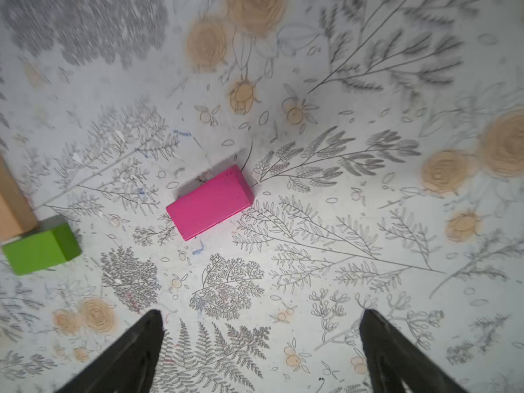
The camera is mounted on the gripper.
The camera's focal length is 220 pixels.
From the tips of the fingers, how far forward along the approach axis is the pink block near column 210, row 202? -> 8 cm
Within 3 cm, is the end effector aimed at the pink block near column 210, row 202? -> no
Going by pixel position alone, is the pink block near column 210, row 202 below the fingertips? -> no
